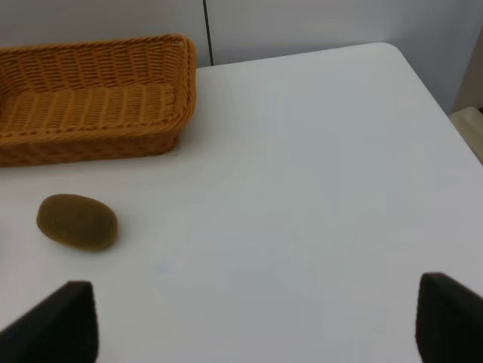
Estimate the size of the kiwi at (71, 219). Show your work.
True size ≈ 7.5 cm
Edges: (38, 210), (116, 232)
Size in pixels = sqrt((116 - 38)^2 + (232 - 210)^2) = 81 px
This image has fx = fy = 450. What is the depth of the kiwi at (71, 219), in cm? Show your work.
Distance from the camera = focal length * true size / size in pixels = 450 * 7.5 / 81 = 41.7 cm
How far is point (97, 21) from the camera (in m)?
0.644
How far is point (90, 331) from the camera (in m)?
0.115
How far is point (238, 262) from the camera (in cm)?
43.7
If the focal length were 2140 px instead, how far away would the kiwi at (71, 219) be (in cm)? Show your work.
Distance from the camera = focal length * true size / size in pixels = 2140 * 7.5 / 81 = 198.1 cm
